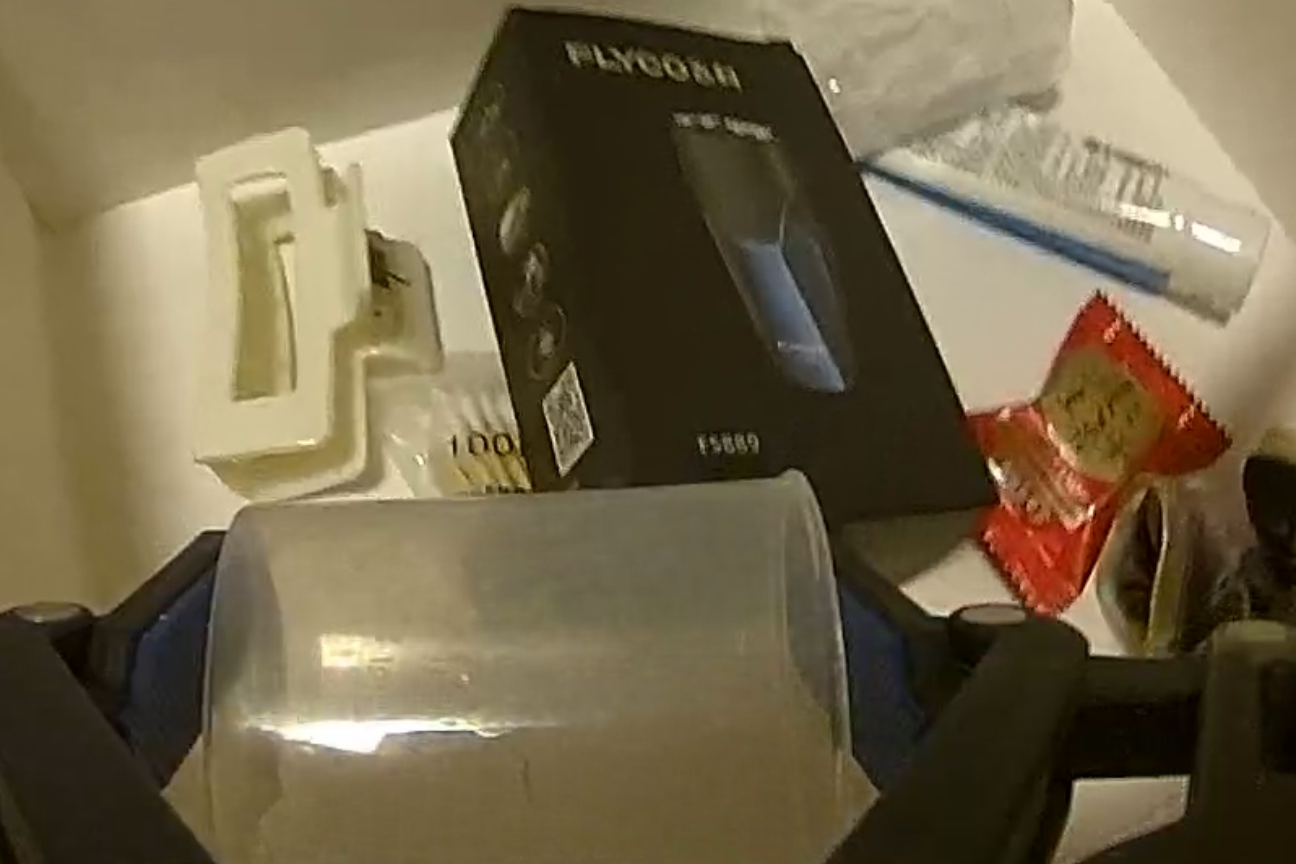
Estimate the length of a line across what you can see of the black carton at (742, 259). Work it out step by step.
Actual size ~ 8.8 cm
Endpoints: (494, 320), (880, 226)
Size in pixels = sqrt((880 - 494)**2 + (320 - 226)**2) = 397 px
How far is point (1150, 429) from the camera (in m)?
0.251
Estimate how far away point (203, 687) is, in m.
0.124
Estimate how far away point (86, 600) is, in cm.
23.7
